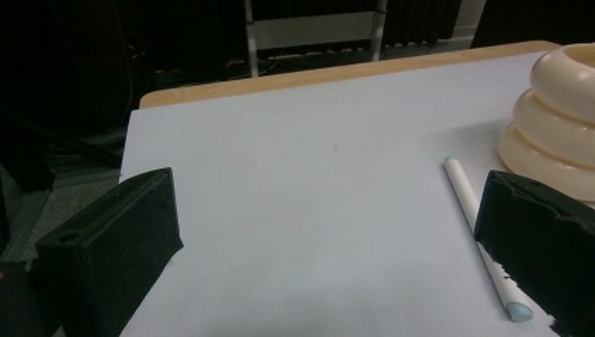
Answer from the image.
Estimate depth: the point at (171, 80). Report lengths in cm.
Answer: The camera is 183.0 cm from the point at (171, 80).
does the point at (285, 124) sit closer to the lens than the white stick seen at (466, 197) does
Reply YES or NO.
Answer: NO
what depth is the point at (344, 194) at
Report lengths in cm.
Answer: Maybe 25.3 cm.
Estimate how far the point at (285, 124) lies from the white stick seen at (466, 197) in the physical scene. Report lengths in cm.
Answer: About 19.1 cm, straight-line.
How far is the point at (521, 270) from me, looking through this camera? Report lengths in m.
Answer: About 0.074 m from the camera.
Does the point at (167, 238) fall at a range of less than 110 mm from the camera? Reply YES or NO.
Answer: YES
